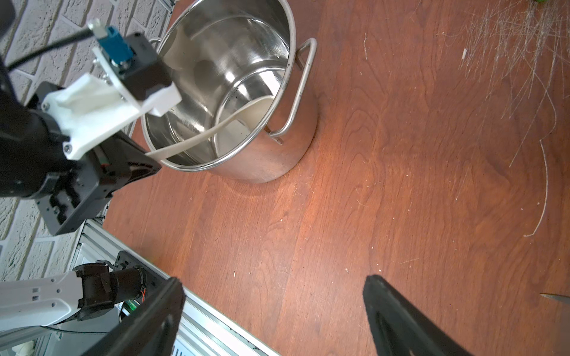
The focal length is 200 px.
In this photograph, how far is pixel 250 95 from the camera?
1.440 ft

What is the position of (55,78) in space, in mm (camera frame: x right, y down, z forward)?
(-556, -226, 503)

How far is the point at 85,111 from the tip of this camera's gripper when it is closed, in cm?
18.2

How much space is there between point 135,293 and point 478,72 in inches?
28.67

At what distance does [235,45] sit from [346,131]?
0.858ft

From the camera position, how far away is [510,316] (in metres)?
0.237

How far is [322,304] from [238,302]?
157mm

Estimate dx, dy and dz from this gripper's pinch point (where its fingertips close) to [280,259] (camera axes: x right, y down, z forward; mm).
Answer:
(8, 90, 260)

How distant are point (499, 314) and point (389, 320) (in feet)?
0.956

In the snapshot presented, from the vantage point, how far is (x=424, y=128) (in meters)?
0.305

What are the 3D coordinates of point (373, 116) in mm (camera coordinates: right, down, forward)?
(164, -93, 337)

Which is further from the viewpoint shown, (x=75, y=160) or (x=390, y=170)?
(x=390, y=170)

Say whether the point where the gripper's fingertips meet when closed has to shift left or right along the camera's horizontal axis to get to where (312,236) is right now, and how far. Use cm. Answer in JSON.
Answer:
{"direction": "right", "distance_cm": 6.2}

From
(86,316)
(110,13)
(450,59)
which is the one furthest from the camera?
(110,13)

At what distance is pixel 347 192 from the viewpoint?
0.332 m

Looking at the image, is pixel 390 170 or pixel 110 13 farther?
pixel 110 13

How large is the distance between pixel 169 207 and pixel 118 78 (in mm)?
396

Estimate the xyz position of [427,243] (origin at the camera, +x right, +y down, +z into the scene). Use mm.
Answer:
(212, 90, 279)

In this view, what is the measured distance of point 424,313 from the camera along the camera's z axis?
26.7 centimetres

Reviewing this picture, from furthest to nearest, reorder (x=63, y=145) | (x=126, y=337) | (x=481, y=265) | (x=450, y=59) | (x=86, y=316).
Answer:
(x=86, y=316) > (x=450, y=59) > (x=481, y=265) > (x=63, y=145) > (x=126, y=337)

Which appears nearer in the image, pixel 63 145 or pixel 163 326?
pixel 163 326

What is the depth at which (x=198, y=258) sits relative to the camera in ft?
1.390

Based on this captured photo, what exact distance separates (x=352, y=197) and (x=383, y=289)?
25.5 cm

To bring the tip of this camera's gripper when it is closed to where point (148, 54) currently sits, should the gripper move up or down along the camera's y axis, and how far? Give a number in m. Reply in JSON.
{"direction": "up", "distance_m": 0.133}

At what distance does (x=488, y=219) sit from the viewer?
25.9 cm

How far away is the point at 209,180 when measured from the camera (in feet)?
1.476

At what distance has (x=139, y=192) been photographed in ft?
1.748
